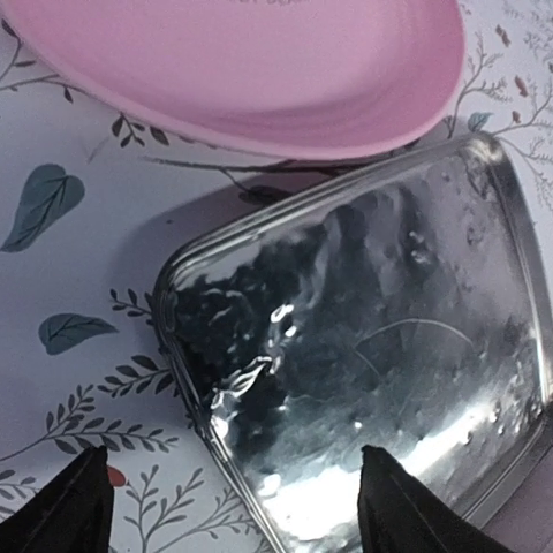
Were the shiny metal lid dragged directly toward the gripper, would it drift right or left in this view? left
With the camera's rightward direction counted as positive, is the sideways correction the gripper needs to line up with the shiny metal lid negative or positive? positive
